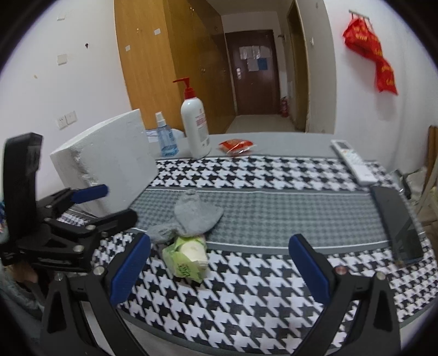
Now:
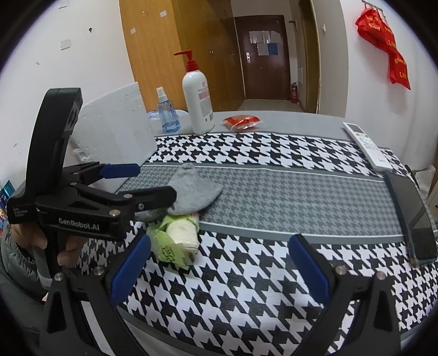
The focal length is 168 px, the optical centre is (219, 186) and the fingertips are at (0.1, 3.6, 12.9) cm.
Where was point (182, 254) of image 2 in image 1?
[197, 270]
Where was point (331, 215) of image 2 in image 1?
[319, 230]
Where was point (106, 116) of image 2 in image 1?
[111, 143]
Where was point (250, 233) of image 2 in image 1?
[250, 249]
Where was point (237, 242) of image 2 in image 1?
[239, 258]
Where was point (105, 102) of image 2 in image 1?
[110, 130]
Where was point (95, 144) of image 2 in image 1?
[101, 170]
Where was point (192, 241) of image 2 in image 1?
[202, 258]
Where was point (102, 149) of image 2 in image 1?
[108, 174]
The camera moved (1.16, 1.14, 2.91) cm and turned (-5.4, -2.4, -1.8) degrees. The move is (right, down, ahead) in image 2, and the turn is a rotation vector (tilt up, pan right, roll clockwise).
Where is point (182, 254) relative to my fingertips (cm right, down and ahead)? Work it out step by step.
Same point in image 1: (197, 270)
Lens distortion: small
With the camera's turn undone = (197, 270) rotated by (5.4, 2.4, 1.8) degrees = (203, 250)
Shift in x = 203 - 182 = 21 px
Pixels from centre = 203 - 219 = -16 px
Depth = (focal length * move right - pixels from centre * move ahead) / shift = (168 * 1.16 - (-16) * 2.91) / 21 = (194.88 - (-46.56)) / 21 = 241.44 / 21 = 11.5 cm
Right of the camera ~ -2.7 cm
Down from the camera ~ 5.0 cm
From the fingertips = (right, down, depth) - fingertips = (-2.7, 5.0, 11.5) - (0.1, 3.6, 12.9) = (-2.8, 1.4, -1.4) cm
Would closing now pinch that exact spot? maybe
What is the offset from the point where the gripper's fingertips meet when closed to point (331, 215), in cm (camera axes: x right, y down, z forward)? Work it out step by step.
Same point in image 1: (319, 230)
Lens distortion: too large to triangulate
Depth ~ 16.0 cm
Right of the camera ~ 12.9 cm
Down from the camera ~ 3.4 cm
From the fingertips = (right, down, depth) - fingertips = (12.9, 3.4, 16.0) - (0.1, 3.6, 12.9) = (12.8, -0.2, 3.1) cm
Would closing now pinch that exact spot? no
